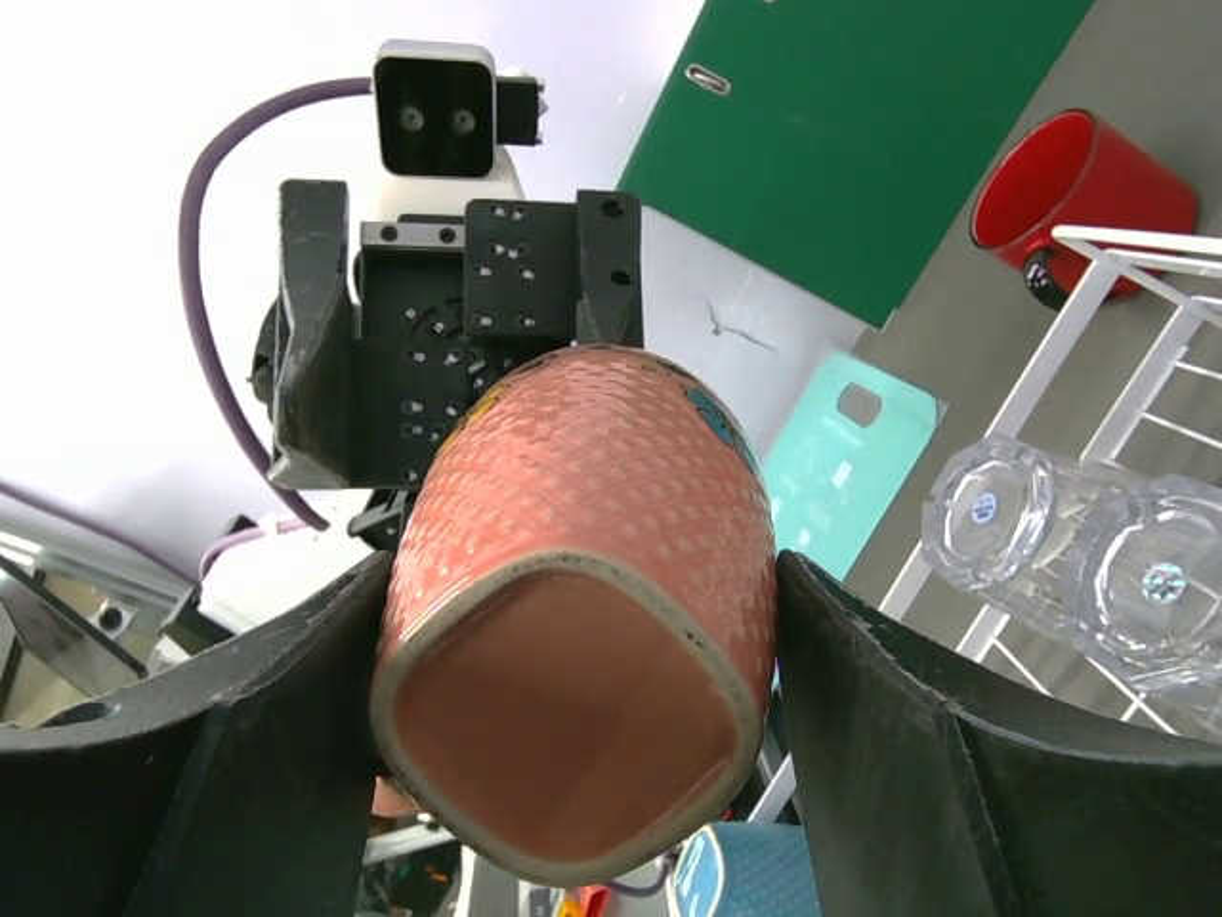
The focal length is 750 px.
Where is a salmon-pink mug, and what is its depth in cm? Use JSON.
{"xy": [575, 673], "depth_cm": 10.8}
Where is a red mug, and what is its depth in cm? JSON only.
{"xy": [1131, 186], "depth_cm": 40.2}
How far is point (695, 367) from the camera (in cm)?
81.5
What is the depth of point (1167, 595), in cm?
22.0
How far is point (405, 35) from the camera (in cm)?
68.2
